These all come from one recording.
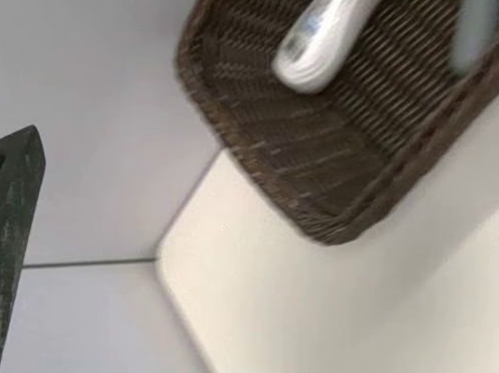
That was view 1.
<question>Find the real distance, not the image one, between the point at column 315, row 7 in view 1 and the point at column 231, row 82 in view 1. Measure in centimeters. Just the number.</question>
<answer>7.4</answer>
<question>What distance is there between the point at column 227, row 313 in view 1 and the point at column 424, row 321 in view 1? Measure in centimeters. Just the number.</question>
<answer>18.8</answer>
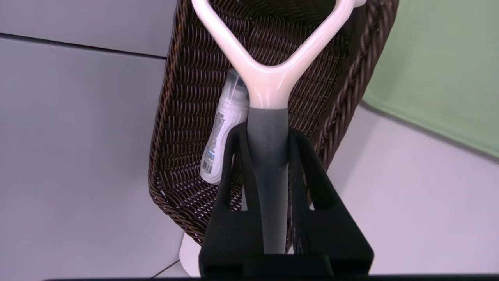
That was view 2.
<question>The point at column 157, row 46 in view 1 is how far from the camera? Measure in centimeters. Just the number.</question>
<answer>45.3</answer>
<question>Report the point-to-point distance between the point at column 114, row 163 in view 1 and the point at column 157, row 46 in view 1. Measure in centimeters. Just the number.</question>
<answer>10.9</answer>
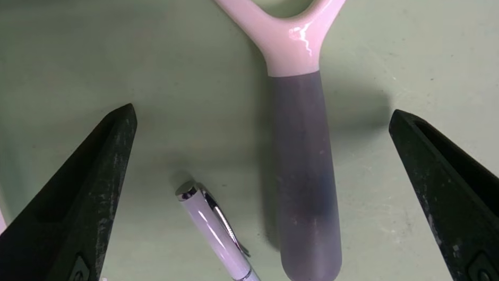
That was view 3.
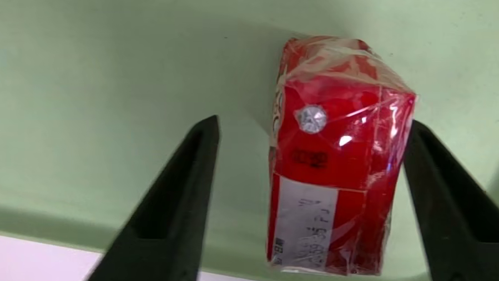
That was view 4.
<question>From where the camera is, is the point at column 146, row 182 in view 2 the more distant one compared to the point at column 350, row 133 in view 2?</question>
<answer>Yep</answer>
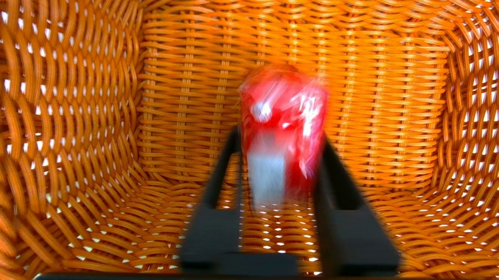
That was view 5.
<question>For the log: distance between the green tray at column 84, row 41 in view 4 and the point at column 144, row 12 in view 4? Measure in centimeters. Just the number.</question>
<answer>2.9</answer>
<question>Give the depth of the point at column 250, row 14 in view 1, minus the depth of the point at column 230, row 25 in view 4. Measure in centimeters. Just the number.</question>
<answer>29.4</answer>
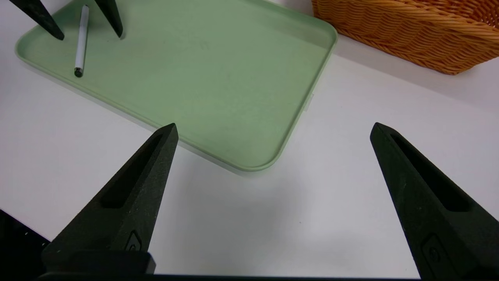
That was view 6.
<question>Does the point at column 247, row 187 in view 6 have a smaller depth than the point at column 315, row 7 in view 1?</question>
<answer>Yep</answer>
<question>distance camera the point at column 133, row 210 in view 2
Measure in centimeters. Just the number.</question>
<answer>34.8</answer>
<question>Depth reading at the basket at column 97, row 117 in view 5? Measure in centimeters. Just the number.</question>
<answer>14.4</answer>
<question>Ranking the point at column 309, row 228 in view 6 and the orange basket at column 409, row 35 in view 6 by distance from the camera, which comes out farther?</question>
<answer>orange basket at column 409, row 35 in view 6</answer>
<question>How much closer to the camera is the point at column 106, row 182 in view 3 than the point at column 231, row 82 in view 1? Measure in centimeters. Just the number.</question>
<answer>35.4</answer>
